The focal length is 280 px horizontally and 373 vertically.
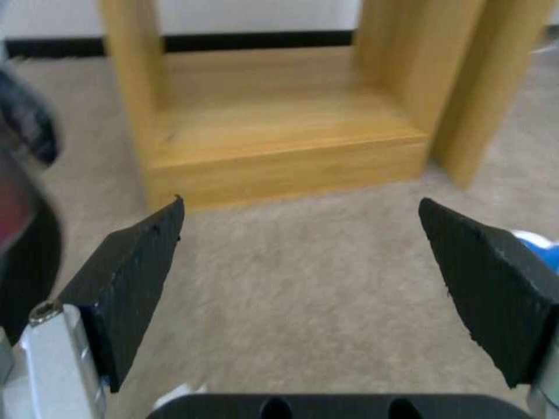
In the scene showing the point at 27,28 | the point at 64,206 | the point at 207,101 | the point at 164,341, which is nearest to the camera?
the point at 164,341

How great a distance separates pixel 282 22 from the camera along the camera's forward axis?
3.420 ft

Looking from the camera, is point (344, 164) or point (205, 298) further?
point (344, 164)

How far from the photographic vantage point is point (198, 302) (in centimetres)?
46.4

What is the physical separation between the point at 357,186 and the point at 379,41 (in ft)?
0.993

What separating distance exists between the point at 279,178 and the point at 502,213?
476 mm

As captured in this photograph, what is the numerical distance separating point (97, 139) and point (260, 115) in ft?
1.217

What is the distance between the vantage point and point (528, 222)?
1.892 ft

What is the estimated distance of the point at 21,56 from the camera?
0.881 meters

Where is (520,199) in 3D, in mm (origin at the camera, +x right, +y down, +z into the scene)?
(532, -17, 617)

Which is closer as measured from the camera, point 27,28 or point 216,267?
point 216,267

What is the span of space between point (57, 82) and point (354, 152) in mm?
809

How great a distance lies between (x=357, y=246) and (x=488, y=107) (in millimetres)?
337

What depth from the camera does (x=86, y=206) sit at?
1.737 ft

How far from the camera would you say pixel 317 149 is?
561 millimetres

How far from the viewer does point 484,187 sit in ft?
2.104

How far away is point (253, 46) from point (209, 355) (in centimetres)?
89.1

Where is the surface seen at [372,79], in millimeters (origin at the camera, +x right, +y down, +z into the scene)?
(246, -261, 749)

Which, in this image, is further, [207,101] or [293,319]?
[207,101]

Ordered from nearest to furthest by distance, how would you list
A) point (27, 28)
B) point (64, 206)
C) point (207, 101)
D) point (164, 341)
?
point (164, 341), point (64, 206), point (207, 101), point (27, 28)

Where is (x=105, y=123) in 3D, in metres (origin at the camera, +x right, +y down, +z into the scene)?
(-0.419, -0.156, 0.670)

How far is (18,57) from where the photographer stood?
87.7 cm

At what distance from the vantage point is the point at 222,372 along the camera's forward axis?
0.401 meters
